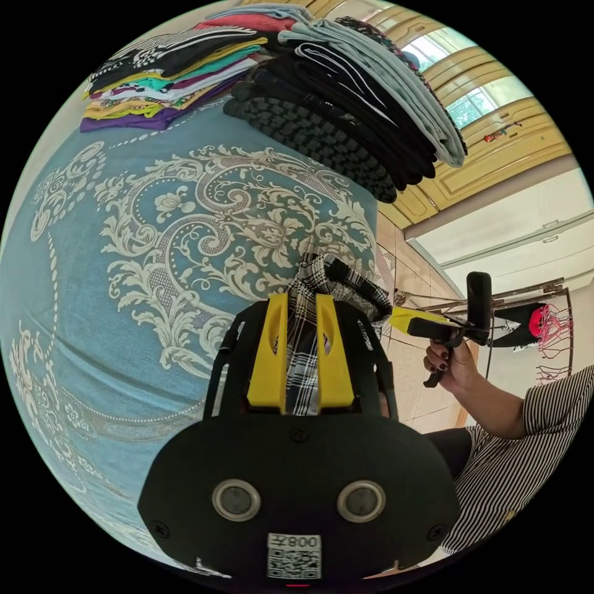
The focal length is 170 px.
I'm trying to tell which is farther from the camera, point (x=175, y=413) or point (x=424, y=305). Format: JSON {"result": "point (x=424, y=305)"}
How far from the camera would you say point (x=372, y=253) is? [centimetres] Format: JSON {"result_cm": 32.1}
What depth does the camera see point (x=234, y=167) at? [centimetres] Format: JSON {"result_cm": 23.4}
